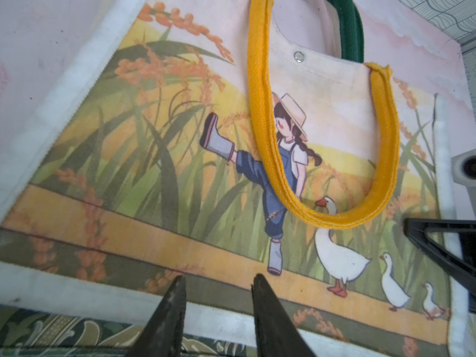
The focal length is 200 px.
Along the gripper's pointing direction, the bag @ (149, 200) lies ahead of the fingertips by 0.056 meters.
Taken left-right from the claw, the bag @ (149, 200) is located 0.050 meters left.
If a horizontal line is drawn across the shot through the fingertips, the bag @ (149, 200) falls above it.
